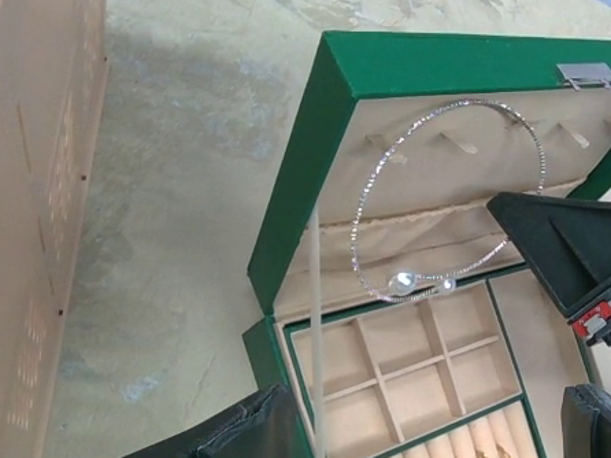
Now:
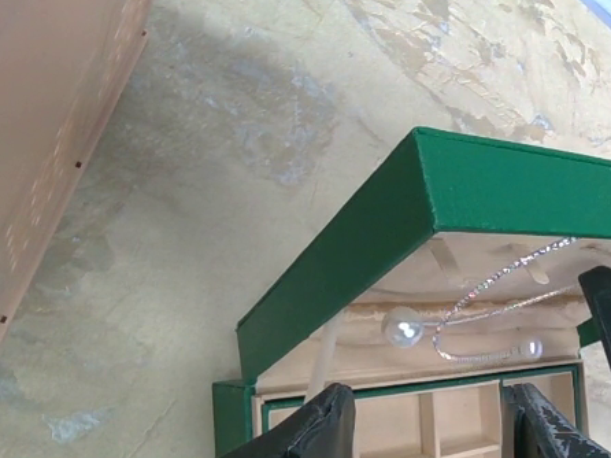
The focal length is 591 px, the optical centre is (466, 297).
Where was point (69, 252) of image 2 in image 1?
[96, 251]
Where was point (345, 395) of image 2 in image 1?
on the gripper
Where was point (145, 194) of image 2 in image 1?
[144, 191]
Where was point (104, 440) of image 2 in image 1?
[166, 396]
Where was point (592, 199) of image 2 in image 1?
[481, 63]
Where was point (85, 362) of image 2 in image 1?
[134, 336]
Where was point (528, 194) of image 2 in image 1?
[424, 66]
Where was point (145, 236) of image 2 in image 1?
[154, 225]
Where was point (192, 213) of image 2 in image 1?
[187, 198]
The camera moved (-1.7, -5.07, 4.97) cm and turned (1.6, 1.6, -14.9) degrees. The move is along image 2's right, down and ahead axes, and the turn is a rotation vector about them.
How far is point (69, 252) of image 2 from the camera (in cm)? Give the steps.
Match in image 1: (96, 251)
Lens distortion: small
Corrected for the turn = (96, 251) rotated by (-1.6, -1.6, 14.9) degrees = (97, 170)
Parallax in y = 170 - 252 = -82 px
Pixels from centre = 170 - 297 = -127 px
Depth = (focal length · move down - pixels from centre · move ahead) / parallax = (591 · (-5.07) - (-127) · 4.97) / (-82) = (-2996.37 - (-631.19)) / (-82) = -2365.18 / (-82) = 28.8 cm
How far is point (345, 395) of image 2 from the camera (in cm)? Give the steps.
Match in image 1: it moves with the camera, so can't triangulate
Estimated depth ≈ 13.4 cm
